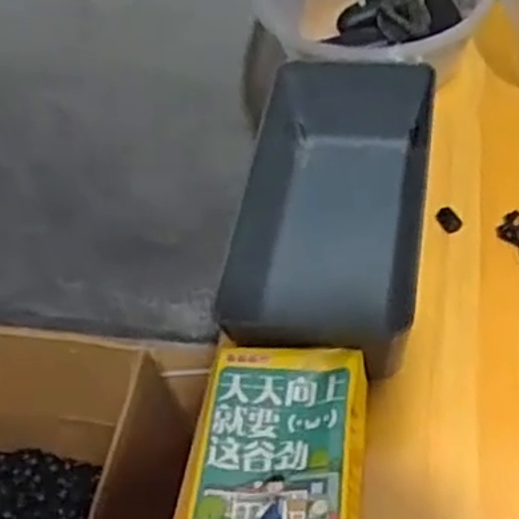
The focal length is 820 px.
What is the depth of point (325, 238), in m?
0.408
